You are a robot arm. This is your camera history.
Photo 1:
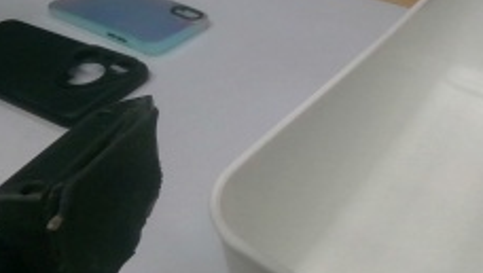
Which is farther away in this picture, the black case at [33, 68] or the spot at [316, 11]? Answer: spot at [316, 11]
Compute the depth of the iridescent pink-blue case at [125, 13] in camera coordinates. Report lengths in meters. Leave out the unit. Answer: 0.425
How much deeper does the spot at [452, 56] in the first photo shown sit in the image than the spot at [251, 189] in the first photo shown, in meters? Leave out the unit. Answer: 0.163
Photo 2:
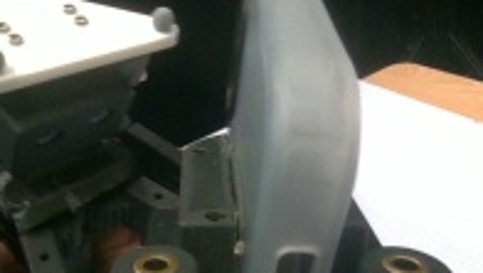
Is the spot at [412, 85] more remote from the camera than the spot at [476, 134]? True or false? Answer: true
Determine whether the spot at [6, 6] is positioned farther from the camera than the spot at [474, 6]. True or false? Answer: false
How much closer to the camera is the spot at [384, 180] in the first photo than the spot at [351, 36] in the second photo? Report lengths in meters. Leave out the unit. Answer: 1.266
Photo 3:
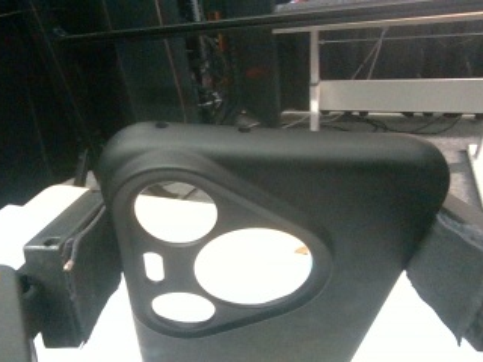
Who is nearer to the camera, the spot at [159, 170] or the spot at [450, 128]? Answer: spot at [159, 170]
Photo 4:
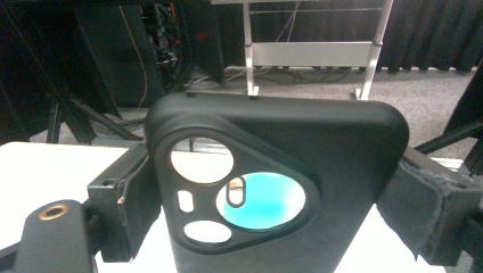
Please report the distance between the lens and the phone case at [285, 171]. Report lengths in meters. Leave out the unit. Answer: 0.073
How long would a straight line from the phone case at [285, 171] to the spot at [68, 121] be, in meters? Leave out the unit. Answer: 1.672
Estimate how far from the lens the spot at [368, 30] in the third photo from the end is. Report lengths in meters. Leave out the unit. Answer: 1.563
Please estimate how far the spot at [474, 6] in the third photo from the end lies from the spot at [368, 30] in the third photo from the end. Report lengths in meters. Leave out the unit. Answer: 0.282
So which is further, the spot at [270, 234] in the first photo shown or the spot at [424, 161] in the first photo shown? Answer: spot at [424, 161] in the first photo shown
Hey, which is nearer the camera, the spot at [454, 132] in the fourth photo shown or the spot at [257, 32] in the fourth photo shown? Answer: spot at [454, 132] in the fourth photo shown
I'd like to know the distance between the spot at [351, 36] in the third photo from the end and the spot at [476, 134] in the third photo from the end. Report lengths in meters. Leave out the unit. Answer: 1.065
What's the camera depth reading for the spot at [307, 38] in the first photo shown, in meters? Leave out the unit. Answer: 0.392
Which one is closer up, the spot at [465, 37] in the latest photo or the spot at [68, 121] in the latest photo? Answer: spot at [68, 121] in the latest photo
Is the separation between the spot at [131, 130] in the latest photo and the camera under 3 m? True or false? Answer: true
